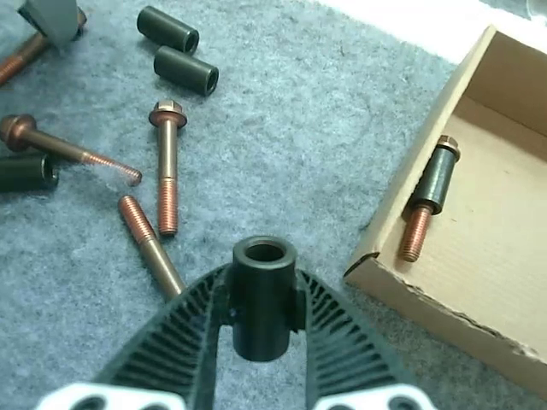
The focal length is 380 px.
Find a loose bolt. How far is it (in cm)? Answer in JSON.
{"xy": [168, 166], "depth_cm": 20.4}
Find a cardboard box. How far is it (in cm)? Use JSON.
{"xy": [487, 266], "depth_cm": 20.9}
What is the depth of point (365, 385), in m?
0.08
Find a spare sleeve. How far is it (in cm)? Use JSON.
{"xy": [185, 70], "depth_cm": 22.3}
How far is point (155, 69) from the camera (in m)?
0.23
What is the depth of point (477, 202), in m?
0.22
